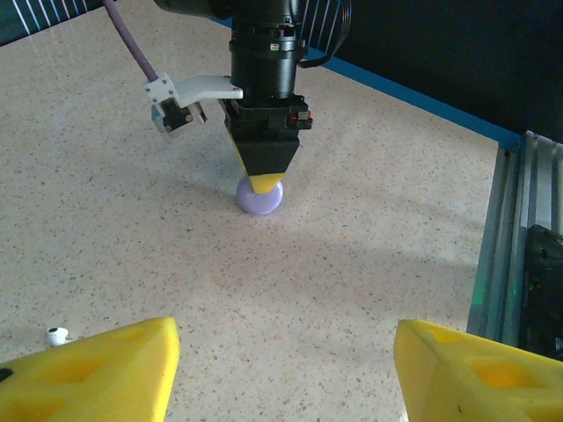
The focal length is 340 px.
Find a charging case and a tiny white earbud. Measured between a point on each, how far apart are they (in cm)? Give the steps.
Charging case: pixel (260, 199), depth ≈ 36.4 cm
Tiny white earbud: pixel (57, 334), depth ≈ 26.5 cm
Gap across the image ≈ 18.8 cm
Depth gap = 36.4 − 26.5 = 9.9 cm
Straight-line distance = √(gap across the image² + depth gap²) = √(18.8² + 9.9²) = 21.2 cm
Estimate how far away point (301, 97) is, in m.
0.297
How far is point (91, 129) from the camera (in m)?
0.420
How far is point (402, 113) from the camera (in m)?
0.535
